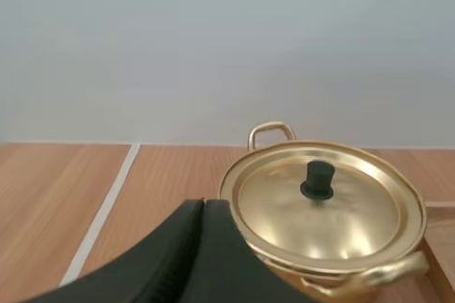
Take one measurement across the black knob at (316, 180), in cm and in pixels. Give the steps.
Physical size ~ 3.1 cm
Endpoints: (315, 200), (319, 161)
Apparent size = sqrt((319 - 315)**2 + (200 - 161)**2) = 39 px
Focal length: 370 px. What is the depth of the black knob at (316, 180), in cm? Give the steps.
Depth = focal length * physical size / apparent size = 370 * 3.1 / 39 = 29.4 cm
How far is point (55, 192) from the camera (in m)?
0.424
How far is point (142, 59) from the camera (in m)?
0.466
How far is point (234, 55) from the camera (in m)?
0.464
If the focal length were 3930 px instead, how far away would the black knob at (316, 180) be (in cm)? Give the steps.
Depth = focal length * physical size / apparent size = 3930 * 3.1 / 39 = 312.4 cm
